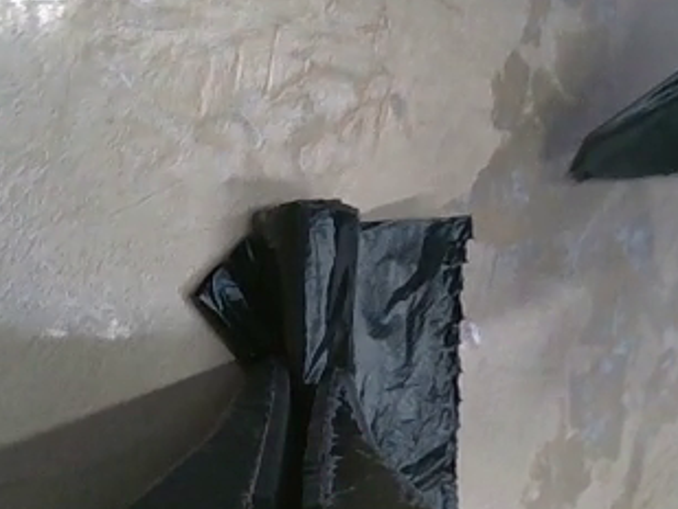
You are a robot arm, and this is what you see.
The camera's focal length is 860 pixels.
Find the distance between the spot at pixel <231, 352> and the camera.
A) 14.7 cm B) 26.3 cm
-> A) 14.7 cm
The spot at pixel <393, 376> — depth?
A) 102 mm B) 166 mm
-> B) 166 mm
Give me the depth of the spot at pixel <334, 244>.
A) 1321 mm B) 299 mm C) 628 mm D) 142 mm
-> D) 142 mm
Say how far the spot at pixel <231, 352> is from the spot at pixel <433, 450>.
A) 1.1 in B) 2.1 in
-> B) 2.1 in
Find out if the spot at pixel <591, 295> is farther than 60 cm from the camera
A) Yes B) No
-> B) No
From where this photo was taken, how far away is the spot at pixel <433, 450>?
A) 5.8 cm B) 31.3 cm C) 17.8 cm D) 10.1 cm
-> C) 17.8 cm
